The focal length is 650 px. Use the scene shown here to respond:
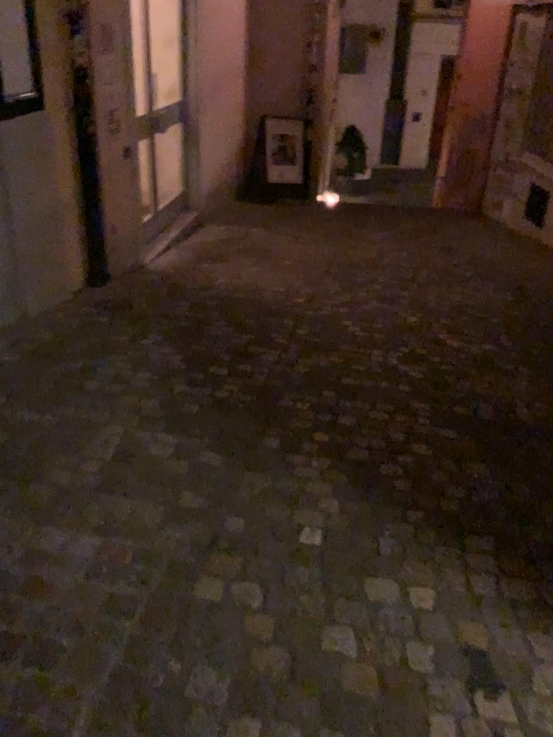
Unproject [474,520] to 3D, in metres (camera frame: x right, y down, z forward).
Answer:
(0.67, 0.52, 2.22)

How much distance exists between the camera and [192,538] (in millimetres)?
2020

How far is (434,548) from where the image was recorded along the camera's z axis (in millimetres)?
2066

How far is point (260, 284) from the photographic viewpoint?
492 cm

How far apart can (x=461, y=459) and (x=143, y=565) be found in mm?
1369

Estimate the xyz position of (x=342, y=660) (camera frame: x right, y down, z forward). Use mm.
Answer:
(162, 716, 1601)

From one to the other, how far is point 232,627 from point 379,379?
1935 mm

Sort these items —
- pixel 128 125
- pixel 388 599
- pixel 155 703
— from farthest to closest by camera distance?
1. pixel 128 125
2. pixel 388 599
3. pixel 155 703

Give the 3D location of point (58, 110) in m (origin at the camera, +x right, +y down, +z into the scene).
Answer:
(-1.30, -1.53, 3.88)

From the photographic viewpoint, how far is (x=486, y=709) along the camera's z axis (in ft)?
4.91

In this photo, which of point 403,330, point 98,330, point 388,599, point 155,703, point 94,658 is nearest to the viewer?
point 155,703

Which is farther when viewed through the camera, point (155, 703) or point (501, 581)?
point (501, 581)

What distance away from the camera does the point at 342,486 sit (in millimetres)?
2372

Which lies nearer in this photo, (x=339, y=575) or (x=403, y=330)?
(x=339, y=575)

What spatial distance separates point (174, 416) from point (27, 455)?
2.06ft

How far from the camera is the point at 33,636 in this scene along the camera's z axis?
159cm

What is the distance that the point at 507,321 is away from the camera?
4.52 m

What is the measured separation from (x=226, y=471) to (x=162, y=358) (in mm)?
1134

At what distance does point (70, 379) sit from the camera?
9.84ft

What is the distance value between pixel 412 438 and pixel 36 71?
2.87m

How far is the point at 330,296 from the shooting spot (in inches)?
188

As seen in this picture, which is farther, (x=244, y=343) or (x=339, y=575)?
(x=244, y=343)

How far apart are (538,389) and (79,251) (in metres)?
2.97
